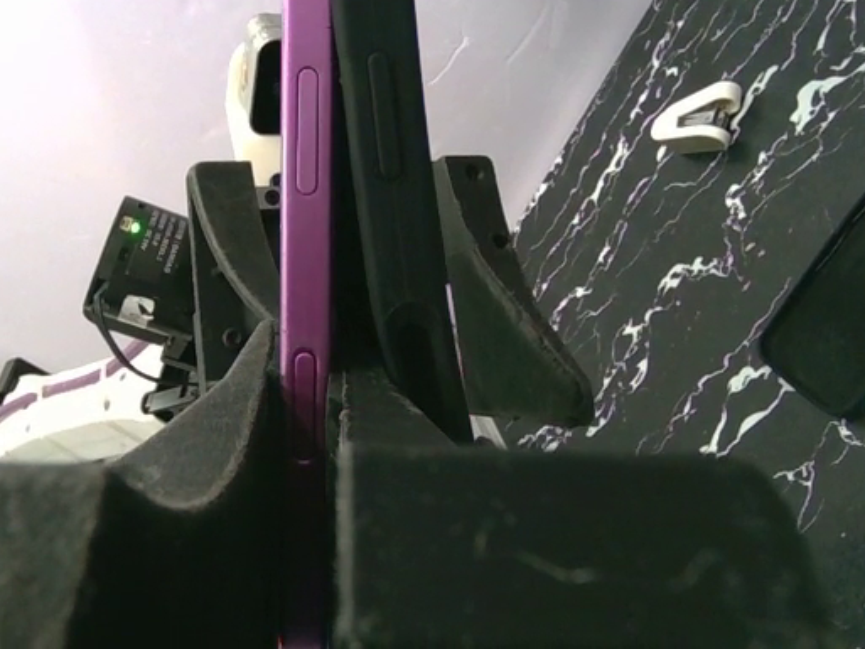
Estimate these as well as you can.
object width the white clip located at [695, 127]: 5.9 cm
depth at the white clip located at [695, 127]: 54.1 cm
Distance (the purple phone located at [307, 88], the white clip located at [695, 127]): 51.5 cm
